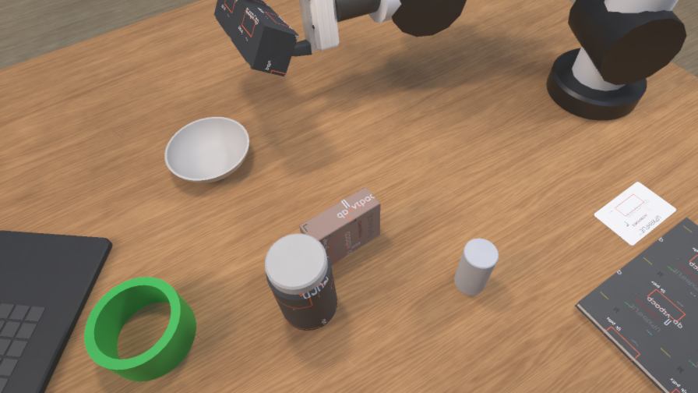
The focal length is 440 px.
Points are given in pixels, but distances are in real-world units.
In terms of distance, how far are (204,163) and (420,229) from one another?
312mm

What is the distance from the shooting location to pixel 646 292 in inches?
18.48

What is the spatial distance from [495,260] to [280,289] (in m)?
0.212

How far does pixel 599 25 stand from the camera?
551mm

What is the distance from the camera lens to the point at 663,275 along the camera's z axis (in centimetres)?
48.0

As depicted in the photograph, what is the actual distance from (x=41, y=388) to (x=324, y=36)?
0.495 metres

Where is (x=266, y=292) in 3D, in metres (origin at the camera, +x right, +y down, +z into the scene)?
(-0.094, 0.109, 0.503)

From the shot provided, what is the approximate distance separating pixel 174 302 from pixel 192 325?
40 mm

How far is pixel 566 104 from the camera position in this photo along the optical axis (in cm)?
63.1

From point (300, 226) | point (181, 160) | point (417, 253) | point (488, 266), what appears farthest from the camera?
point (181, 160)

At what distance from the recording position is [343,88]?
0.695 m

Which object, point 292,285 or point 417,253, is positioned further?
point 417,253

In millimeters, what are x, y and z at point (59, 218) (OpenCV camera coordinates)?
(-380, 29, 577)

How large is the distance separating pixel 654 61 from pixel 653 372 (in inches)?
14.83

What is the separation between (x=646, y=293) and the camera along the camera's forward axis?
469 mm

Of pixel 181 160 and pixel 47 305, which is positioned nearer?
pixel 47 305

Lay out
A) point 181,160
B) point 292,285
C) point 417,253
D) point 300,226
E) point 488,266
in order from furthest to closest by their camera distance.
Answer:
1. point 181,160
2. point 417,253
3. point 300,226
4. point 488,266
5. point 292,285

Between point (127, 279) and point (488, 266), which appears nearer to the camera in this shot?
point (488, 266)

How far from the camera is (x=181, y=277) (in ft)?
1.702

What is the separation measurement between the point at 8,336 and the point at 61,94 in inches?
16.38

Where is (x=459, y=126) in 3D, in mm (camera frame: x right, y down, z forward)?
(159, -101, 635)

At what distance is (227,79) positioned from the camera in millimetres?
723

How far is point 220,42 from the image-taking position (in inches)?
30.77
